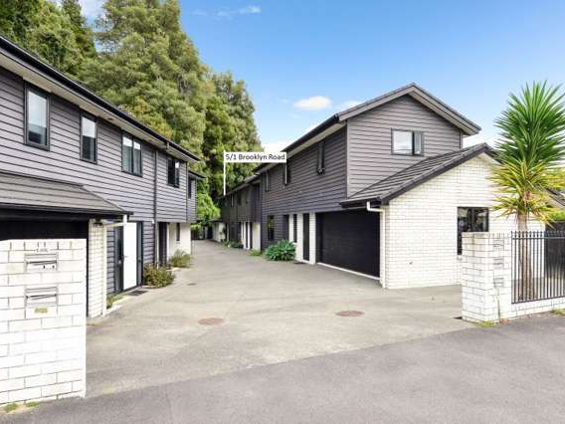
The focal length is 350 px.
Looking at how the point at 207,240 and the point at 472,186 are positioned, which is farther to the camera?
the point at 207,240

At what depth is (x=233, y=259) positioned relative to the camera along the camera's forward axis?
904 inches

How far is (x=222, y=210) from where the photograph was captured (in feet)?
142

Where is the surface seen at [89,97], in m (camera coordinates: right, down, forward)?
(-5.00, -2.97, 8.97)

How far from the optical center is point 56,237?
25.3 ft

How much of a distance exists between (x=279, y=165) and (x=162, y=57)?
549 inches

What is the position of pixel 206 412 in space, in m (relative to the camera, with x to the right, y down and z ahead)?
(-0.87, 2.29, 3.99)

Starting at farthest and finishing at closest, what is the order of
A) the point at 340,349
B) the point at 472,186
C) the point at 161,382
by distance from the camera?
1. the point at 472,186
2. the point at 340,349
3. the point at 161,382

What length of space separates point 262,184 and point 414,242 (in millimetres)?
17035

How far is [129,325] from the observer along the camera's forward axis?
783cm

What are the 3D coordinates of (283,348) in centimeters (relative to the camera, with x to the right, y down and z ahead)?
(2, 241, 618)

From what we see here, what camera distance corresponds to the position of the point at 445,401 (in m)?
4.24

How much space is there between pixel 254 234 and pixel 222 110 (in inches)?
678

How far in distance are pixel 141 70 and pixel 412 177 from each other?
24280 mm

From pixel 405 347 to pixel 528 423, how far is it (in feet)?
8.01

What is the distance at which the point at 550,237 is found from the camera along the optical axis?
28.6 ft

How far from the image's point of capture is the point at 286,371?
16.9ft

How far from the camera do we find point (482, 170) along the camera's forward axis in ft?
43.5

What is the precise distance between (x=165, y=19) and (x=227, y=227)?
72.4ft

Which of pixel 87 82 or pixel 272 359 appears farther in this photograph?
pixel 87 82

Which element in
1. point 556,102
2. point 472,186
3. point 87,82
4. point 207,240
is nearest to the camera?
point 556,102

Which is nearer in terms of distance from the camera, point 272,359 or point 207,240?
point 272,359

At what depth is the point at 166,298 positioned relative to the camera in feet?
36.2
